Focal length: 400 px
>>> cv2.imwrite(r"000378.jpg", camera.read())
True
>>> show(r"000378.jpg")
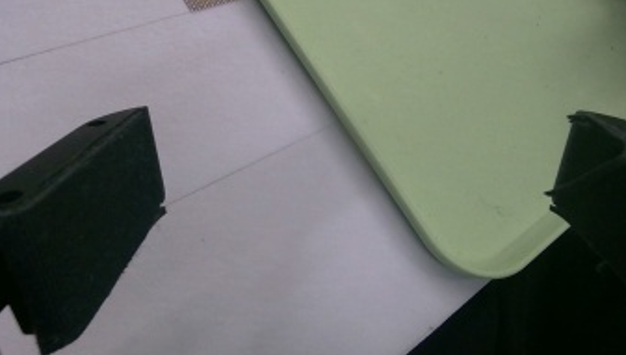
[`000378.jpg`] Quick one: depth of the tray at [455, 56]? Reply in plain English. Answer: It's 24.3 cm away.
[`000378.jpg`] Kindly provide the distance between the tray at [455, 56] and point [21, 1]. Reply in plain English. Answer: I'd say 23.3 cm.
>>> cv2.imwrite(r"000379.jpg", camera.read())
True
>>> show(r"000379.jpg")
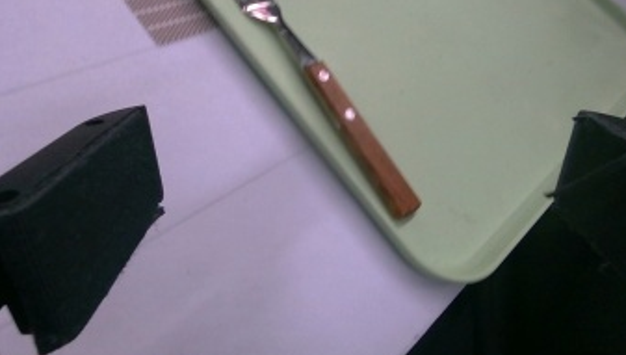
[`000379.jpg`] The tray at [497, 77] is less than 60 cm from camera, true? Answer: yes
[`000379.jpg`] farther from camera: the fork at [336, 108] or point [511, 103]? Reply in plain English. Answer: I'd go with point [511, 103].
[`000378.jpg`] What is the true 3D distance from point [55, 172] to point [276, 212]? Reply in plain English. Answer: I'd say 12.3 cm.
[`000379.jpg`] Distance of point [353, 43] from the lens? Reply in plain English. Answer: It's 25.9 cm away.
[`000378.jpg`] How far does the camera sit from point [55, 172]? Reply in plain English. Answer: 6.3 cm, roughly.
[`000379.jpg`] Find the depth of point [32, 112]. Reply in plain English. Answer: Approximately 18.2 cm.
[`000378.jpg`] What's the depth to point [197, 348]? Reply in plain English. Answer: 15.6 cm from the camera.
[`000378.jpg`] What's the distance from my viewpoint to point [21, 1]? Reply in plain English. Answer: 19.2 cm from the camera.
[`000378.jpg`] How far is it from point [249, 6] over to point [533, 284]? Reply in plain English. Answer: Straight line: 21.1 cm.
